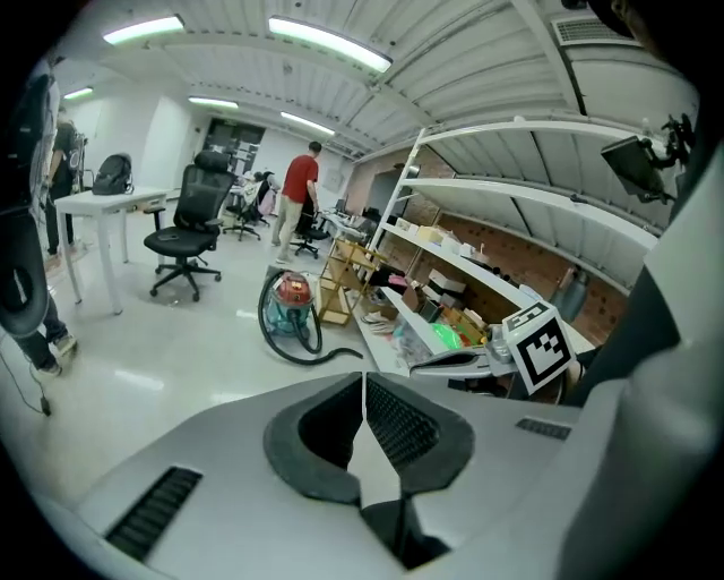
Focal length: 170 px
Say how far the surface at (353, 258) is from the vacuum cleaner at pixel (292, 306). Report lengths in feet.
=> 1.9
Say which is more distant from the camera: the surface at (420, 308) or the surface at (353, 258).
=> surface at (353, 258)
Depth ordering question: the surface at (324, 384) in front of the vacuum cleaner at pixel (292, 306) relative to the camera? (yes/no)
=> Yes
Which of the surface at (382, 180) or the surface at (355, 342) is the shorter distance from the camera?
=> surface at (355, 342)
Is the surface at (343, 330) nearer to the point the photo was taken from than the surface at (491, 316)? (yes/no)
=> No
